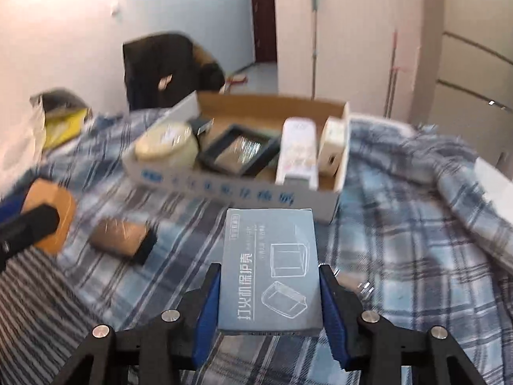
[INFO] closest to lens, the pale blue printed box at pixel (270, 272) or the dark flat case: pale blue printed box
[INFO] straight-line distance the cardboard box at pixel (229, 191) to the dark flat case at pixel (122, 240) (inches): 4.3
[INFO] true width of the pale blue printed box at pixel (270, 272) (inches): 1.8
